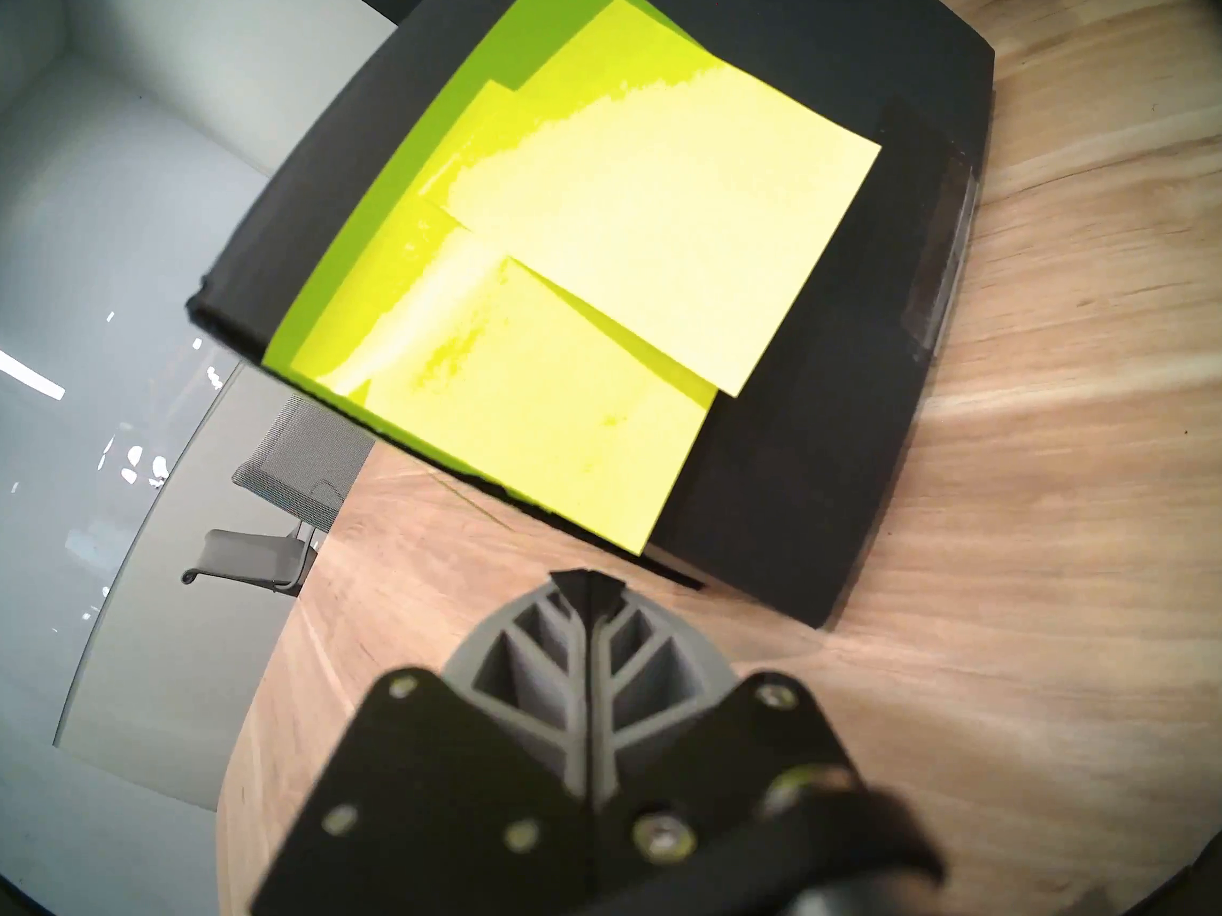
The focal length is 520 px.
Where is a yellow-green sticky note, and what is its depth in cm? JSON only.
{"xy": [643, 172], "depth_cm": 10.9}
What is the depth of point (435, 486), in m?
0.455
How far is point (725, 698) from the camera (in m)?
0.072
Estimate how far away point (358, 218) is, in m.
0.102
